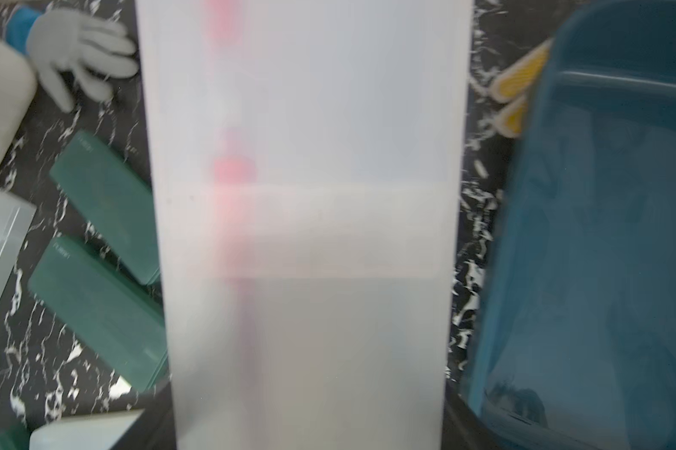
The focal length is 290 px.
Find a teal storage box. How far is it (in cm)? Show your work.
Location: (111, 195)
Opposite edges: (93, 226), (145, 183)
Span in the image = sqrt((145 - 93)^2 + (226 - 183)^2) = 67 px
Physical span: about 7.8 cm
Depth = focal length * physical span / span in the image = 290 * 7.8 / 67 = 33.8 cm
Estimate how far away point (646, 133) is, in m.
0.249
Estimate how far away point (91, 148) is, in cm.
34.4
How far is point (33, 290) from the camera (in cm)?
33.4
